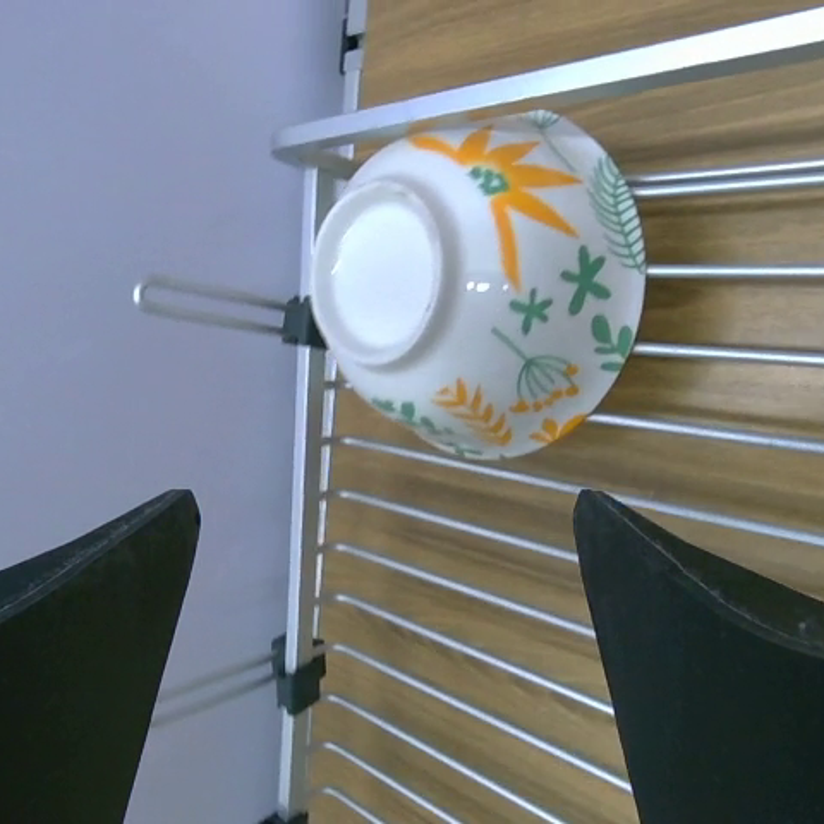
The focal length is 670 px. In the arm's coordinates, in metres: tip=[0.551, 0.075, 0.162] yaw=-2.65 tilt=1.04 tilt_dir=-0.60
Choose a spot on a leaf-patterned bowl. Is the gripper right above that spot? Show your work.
Leaf-patterned bowl: pixel (479, 253)
Where the gripper would land: (621, 467)
Error right in the image ~ -0.001 m
Error up in the image ~ 0.064 m
Image right, in the arm's axes = (cos(yaw), sin(yaw)) = (cos(-2.65), sin(-2.65)) = (-0.882, -0.472)
Image up, in the arm's axes = (-sin(yaw), cos(yaw)) = (0.472, -0.882)
Move = error right * image right + error up * image up = -0.001 * (-0.882, -0.472) + 0.064 * (0.472, -0.882) = (0.031, -0.056) m
Goal = tip + move = (0.551, 0.075) + (0.031, -0.056) = (0.582, 0.019) m
Length of the move = sqrt(0.031**2 + (-0.056)**2) = 0.064 m
Lined up (within 0.02 m)? 0.064 >= 0.02, so no
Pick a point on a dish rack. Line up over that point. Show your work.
Dish rack: pixel (804, 35)
Where the gripper would land: (621, 467)
Error right in the image ~ 0.077 m
Error up in the image ~ 0.095 m
Image right, in the arm's axes = (cos(yaw), sin(yaw)) = (cos(-2.65), sin(-2.65)) = (-0.882, -0.472)
Image up, in the arm's axes = (-sin(yaw), cos(yaw)) = (0.472, -0.882)
Move = error right * image right + error up * image up = 0.077 * (-0.882, -0.472) + 0.095 * (0.472, -0.882) = (-0.023, -0.120) m
Goal = tip + move = (0.551, 0.075) + (-0.023, -0.120) = (0.528, -0.045) m
Length of the move = sqrt((-0.023)**2 + (-0.120)**2) = 0.122 m
Lined up before moving (within 0.02 m)? 0.122 >= 0.02, so no
